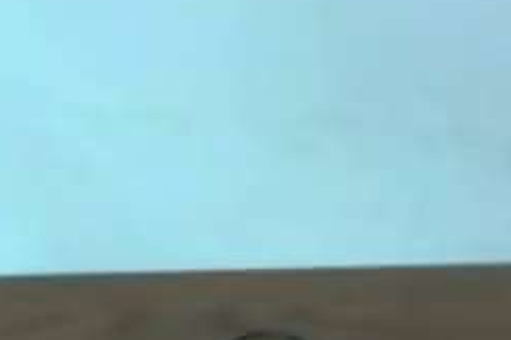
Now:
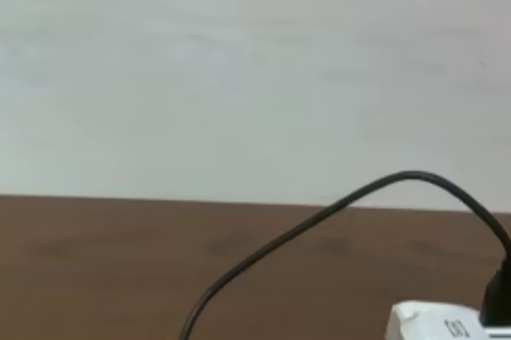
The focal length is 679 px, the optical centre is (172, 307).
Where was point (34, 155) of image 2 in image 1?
out of view
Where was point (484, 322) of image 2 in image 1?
out of view
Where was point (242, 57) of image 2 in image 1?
[129, 147]
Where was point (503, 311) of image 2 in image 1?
out of view
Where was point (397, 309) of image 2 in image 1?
out of view
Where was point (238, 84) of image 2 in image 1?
[127, 171]
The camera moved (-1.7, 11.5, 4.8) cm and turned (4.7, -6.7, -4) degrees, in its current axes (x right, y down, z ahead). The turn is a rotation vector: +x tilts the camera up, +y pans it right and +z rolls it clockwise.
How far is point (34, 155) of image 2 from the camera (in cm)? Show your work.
Match in image 1: out of view, so can't triangulate
Depth by eye ≈ 60.7 cm
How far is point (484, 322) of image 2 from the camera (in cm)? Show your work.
Match in image 1: out of view, so can't triangulate
Depth by eye ≈ 33.9 cm
